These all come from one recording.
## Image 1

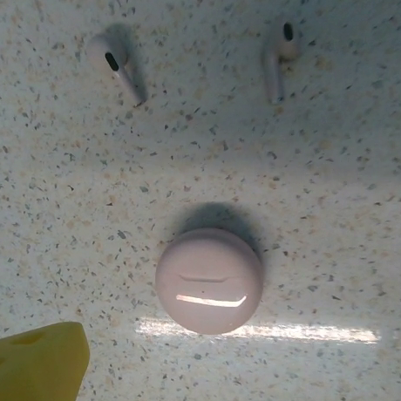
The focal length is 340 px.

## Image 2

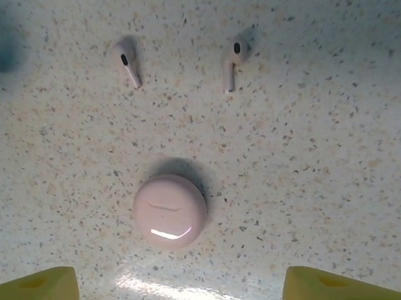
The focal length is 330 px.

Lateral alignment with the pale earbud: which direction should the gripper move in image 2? Left
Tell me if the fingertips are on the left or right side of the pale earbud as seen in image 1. Left
